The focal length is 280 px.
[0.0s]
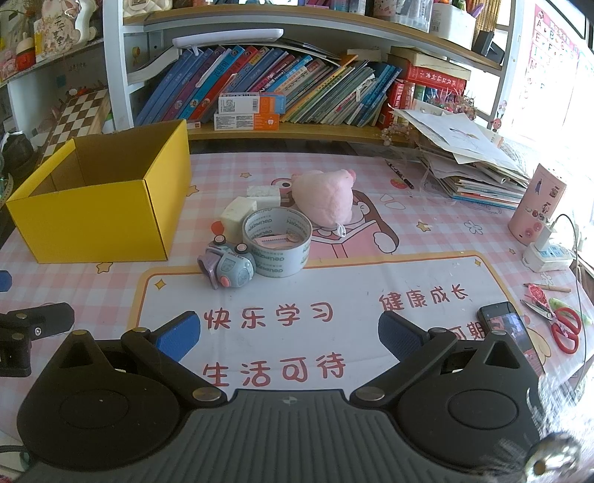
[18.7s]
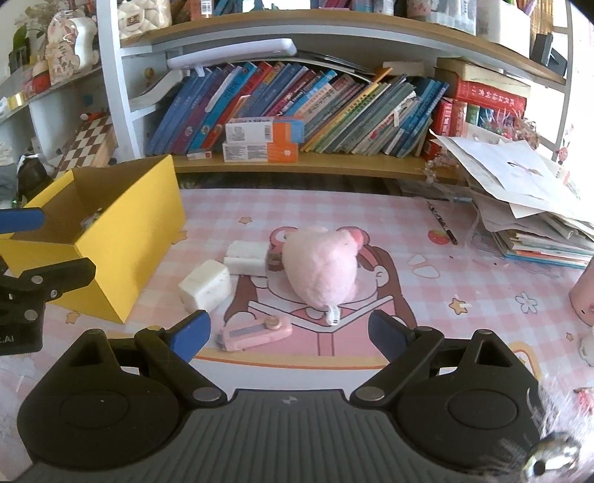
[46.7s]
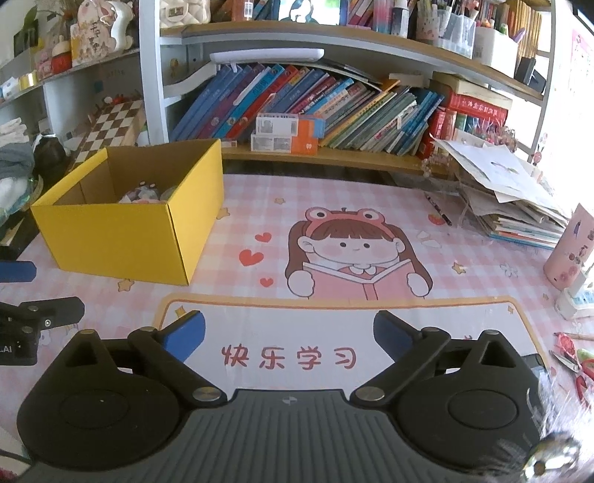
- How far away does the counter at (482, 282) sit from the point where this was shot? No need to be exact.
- It's 35 cm away.
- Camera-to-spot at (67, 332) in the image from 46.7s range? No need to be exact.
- 25 cm.
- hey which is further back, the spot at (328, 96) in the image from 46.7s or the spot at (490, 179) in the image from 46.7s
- The spot at (328, 96) in the image from 46.7s, I'd say.
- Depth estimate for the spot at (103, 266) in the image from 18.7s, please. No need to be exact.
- Its depth is about 24 cm.
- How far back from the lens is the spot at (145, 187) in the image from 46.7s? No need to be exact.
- It's 43 cm away.
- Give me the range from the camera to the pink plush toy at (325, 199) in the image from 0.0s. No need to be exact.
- Close to 35 cm.
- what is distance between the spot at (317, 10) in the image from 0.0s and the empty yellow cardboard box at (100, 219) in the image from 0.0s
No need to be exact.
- It comes to 53 cm.
